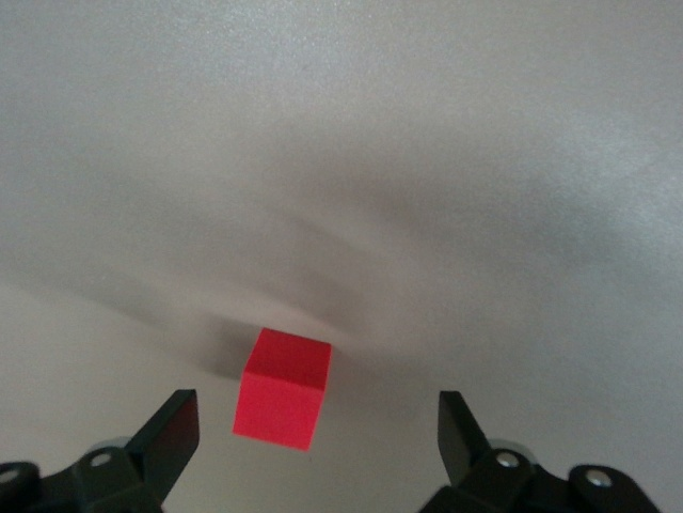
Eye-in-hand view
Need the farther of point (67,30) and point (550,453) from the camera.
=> point (550,453)
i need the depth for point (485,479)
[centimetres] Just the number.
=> 9.7
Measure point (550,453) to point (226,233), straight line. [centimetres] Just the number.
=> 18.7
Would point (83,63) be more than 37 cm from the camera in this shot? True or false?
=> false
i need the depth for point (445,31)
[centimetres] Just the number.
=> 14.1
